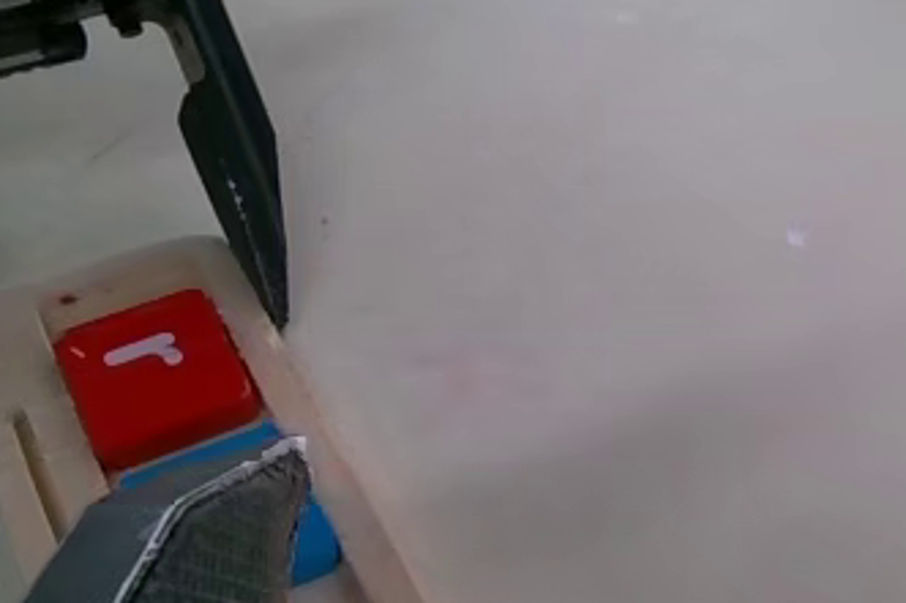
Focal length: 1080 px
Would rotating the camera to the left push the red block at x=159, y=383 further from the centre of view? no
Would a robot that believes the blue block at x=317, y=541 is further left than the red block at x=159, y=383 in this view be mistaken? yes
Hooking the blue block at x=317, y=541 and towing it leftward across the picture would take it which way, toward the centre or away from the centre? away from the centre
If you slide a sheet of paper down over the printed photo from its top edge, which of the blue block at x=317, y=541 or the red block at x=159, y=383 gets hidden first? the red block
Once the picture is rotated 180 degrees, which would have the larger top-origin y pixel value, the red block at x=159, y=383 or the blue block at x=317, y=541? the red block
